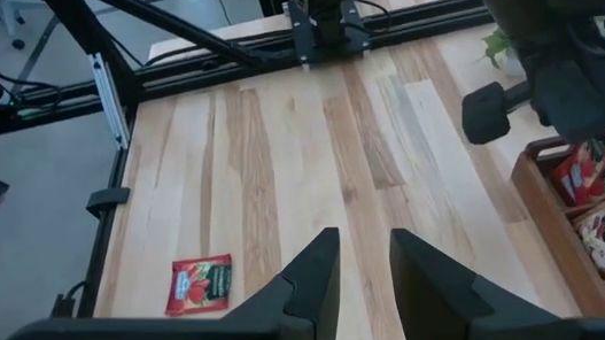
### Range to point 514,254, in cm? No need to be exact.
39

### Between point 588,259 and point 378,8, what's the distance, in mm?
552

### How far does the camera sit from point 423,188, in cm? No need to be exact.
46

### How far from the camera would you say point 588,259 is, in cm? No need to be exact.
33

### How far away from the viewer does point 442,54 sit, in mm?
609

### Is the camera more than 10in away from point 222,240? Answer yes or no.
Yes

